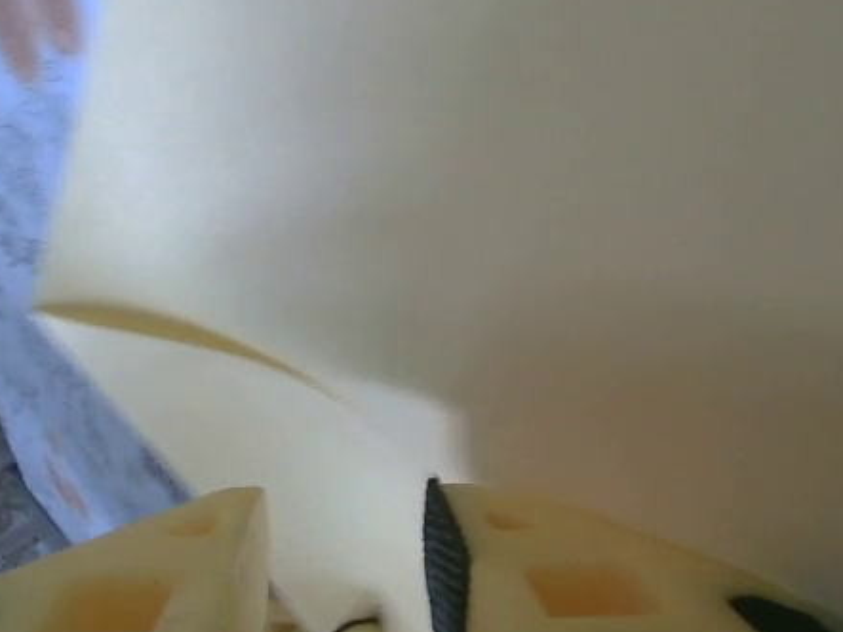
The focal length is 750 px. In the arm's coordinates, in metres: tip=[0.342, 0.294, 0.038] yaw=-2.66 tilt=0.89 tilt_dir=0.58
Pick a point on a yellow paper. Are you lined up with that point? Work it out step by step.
Yellow paper: pixel (516, 105)
Going straight down, the gripper lands at: (485, 424)
Gap right in the picture ≈ 0.000 m
Gap up in the picture ≈ 0.048 m
Picture right, in the arm's axes = (cos(yaw), sin(yaw)) = (cos(-2.66), sin(-2.66)) = (-0.886, -0.463)
Picture up, in the arm's axes = (-sin(yaw), cos(yaw)) = (0.463, -0.886)
Move = gap right × picture right + gap up × picture up = 0.000 × (-0.886, -0.463) + 0.048 × (0.463, -0.886) = (0.022, -0.043) m
Target = tip + move = (0.342, 0.294) + (0.022, -0.043) = (0.364, 0.251) m
Distance to move = √(0.022² + (-0.043)²) = 0.048 m
Lined up (within 0.02 m)? 0.048 ≥ 0.02, so no
